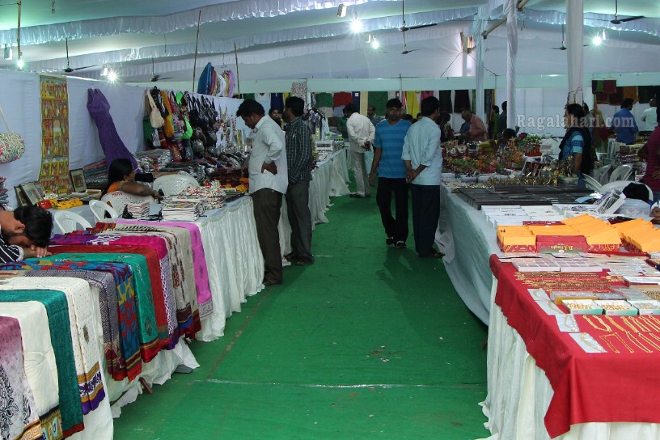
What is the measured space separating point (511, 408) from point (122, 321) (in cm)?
163

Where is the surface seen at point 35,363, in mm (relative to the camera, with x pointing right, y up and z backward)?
(-986, -482, -2341)

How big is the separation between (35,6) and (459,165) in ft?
22.9

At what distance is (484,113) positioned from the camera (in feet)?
55.8

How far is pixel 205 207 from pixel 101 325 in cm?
217

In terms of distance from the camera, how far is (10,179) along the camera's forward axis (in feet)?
15.7

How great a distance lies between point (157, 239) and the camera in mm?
3645

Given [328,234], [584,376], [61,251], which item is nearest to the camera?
[584,376]

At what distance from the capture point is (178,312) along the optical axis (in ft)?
12.4

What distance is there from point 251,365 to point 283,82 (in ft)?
49.0

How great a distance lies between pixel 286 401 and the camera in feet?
11.3

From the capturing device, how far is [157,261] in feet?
11.4

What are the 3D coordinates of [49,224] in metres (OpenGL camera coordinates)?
(-1.33, -0.02, -3.31)

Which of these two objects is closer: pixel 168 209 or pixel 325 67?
pixel 168 209

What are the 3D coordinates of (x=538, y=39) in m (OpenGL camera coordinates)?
(5.73, 4.99, -20.07)

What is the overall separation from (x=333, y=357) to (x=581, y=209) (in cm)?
181

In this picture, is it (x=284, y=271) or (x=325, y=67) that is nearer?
(x=284, y=271)

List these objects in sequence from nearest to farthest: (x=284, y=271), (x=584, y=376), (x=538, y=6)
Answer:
(x=584, y=376), (x=284, y=271), (x=538, y=6)

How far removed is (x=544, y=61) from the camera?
20079mm

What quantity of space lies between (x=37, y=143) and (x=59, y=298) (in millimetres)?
2942

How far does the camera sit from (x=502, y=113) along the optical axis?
16.0 m

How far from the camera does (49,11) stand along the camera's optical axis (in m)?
11.3

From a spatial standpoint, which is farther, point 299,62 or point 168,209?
point 299,62
